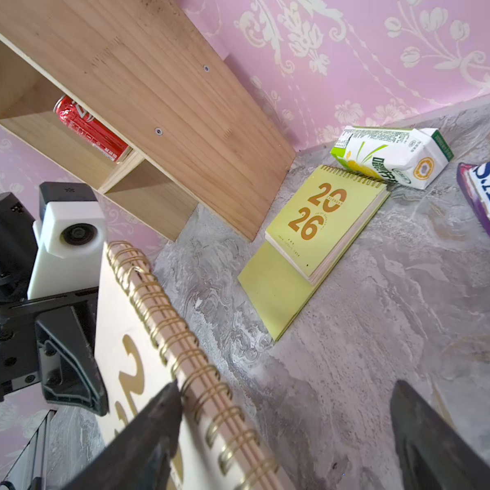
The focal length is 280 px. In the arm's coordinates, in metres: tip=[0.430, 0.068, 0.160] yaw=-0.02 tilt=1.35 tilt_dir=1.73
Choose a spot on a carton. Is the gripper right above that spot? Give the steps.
Carton: pixel (395, 157)
Where the gripper would land: (428, 473)
Offset right in the picture: about 0.070 m, ignoring height (the point only appears left of the landing spot because of the viewpoint)
Offset up in the picture: about 0.224 m
Picture right, in the arm's axes = (cos(yaw), sin(yaw)) = (cos(-0.02), sin(-0.02)) = (1.000, -0.020)
Picture up, in the arm's axes = (-sin(yaw), cos(yaw)) = (0.020, 1.000)
Move = offset right * picture right + offset up * picture up = 0.070 * (1.000, -0.020) + 0.224 * (0.020, 1.000) = (0.074, 0.223) m
Target = tip + move = (0.430, 0.068) + (0.074, 0.223) = (0.504, 0.291) m
Length of the move = sqrt(0.074^2 + 0.223^2) = 0.235 m
Lined up (within 0.02 m)? 0.235 >= 0.02, so no
